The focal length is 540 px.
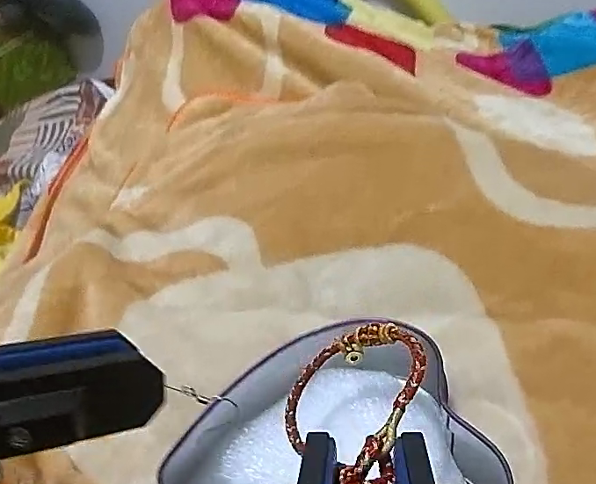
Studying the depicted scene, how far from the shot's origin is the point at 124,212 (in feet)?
1.071

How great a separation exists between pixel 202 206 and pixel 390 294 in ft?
0.403

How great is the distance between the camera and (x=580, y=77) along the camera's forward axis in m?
0.537

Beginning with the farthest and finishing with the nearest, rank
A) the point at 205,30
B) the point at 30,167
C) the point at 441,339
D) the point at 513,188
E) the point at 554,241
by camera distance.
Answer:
the point at 30,167
the point at 205,30
the point at 513,188
the point at 554,241
the point at 441,339

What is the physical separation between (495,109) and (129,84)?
41.5 centimetres

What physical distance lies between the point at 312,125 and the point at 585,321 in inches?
7.46

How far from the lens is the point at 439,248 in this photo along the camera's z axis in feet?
0.782

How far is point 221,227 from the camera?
0.932 feet

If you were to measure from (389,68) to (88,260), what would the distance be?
1.129ft

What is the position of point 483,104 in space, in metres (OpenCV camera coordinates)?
(0.183, -0.143, 0.514)

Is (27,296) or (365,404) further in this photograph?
(27,296)

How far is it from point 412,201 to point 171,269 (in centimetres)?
12.6

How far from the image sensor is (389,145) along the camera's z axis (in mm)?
291

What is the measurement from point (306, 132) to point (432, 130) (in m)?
0.072

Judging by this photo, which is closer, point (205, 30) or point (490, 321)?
point (490, 321)

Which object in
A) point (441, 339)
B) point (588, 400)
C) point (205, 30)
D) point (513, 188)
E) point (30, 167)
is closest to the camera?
point (588, 400)

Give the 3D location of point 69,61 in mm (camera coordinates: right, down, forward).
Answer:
(-798, -645, 1702)

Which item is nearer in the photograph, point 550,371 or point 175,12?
point 550,371

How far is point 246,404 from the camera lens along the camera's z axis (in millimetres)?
170

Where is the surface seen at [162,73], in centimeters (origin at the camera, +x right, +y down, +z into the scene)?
(-15.5, -19.3, 58.5)

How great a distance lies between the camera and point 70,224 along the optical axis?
50.2 cm

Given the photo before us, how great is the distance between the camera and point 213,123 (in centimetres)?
49.4

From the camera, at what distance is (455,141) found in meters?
0.289
